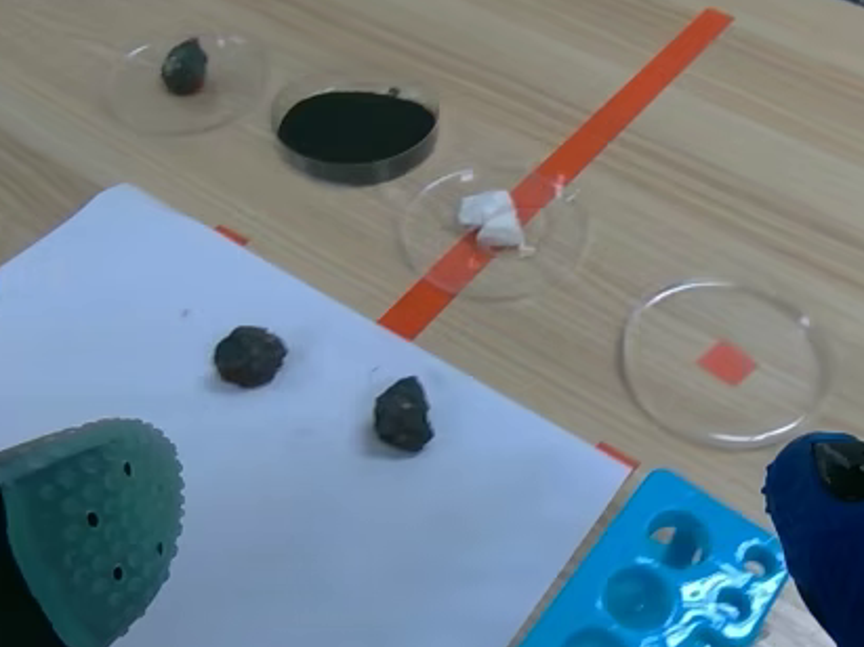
Q1. How wide must the gripper open to fit around the dark stone at pixel (402, 427), in mm?
A1. 21 millimetres.

